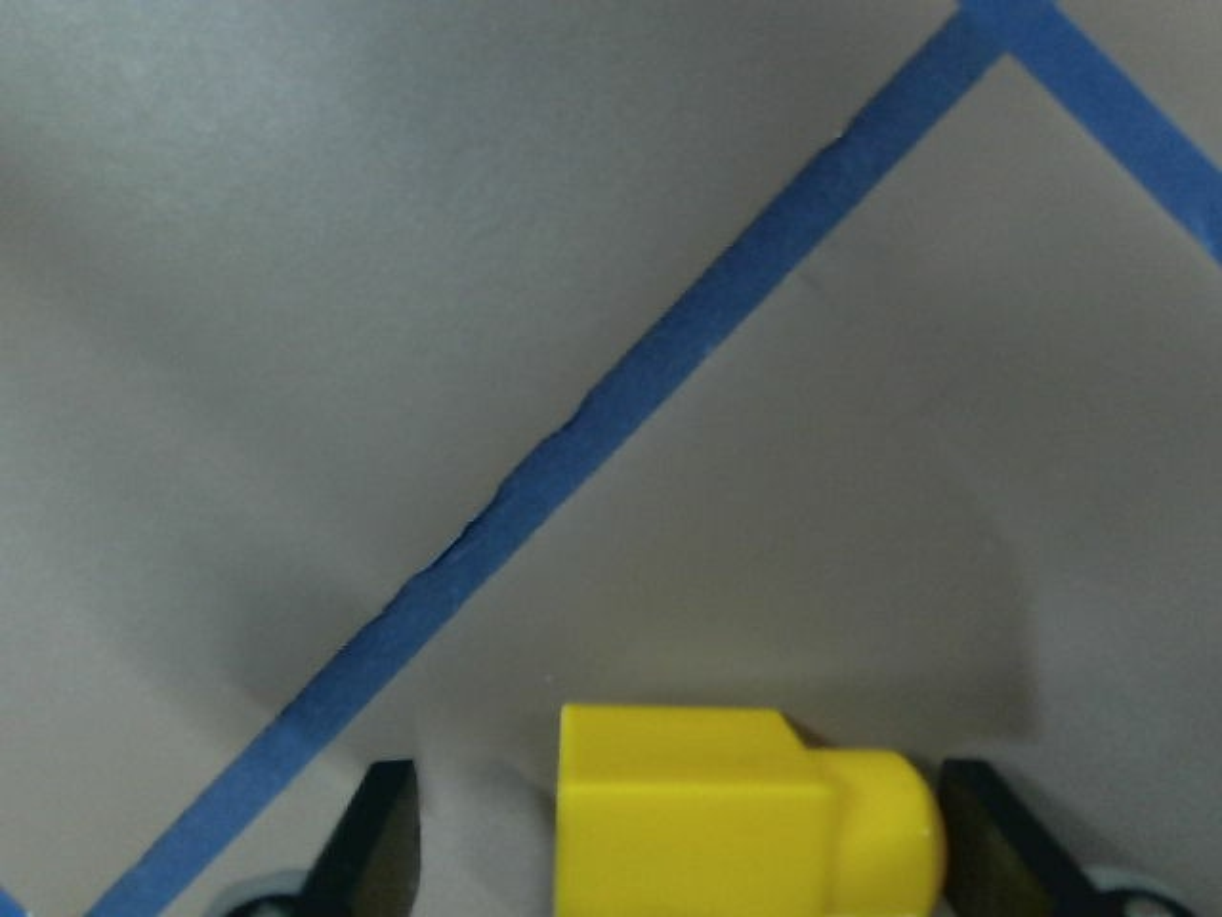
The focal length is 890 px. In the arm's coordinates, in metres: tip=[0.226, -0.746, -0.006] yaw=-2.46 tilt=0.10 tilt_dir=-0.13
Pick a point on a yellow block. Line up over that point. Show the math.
Yellow block: at (694, 810)
Going straight down, the gripper lands at: (684, 779)
Offset right in the picture: about 0.001 m
Offset up in the picture: about 0.011 m (measured in the arm's xy plane; from this camera angle, the point appears below the landing spot)
Picture right, in the arm's axes = (cos(yaw), sin(yaw)) = (cos(-2.46), sin(-2.46)) = (-0.777, -0.630)
Picture up, in the arm's axes = (-sin(yaw), cos(yaw)) = (0.630, -0.777)
Move = offset right * picture right + offset up * picture up = 0.001 * (-0.777, -0.630) + 0.011 * (0.630, -0.777) = (0.006, -0.009) m
Goal = tip + move = (0.226, -0.746) + (0.006, -0.009) = (0.232, -0.755) m
Length of the move = sqrt(0.006^2 + (-0.009)^2) = 0.011 m
Lined up before the move (within 0.02 m)? 0.011 < 0.02, so yes
